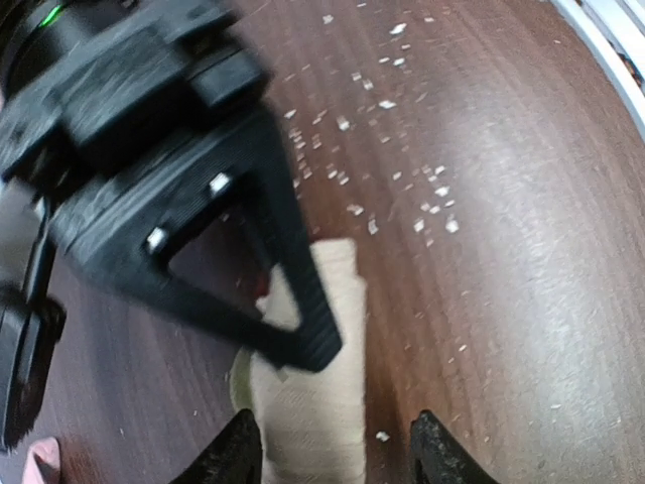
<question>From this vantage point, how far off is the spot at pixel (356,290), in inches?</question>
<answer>around 5.2 in</answer>
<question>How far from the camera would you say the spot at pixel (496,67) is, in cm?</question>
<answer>around 12.8 cm</answer>
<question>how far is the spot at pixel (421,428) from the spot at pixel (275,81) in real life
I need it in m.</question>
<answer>around 0.166 m</answer>
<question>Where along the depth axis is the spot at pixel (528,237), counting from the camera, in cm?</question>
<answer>around 11.7 cm</answer>
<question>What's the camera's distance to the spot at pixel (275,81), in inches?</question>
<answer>around 6.3 in</answer>
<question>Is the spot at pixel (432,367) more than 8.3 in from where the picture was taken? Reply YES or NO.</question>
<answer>NO</answer>
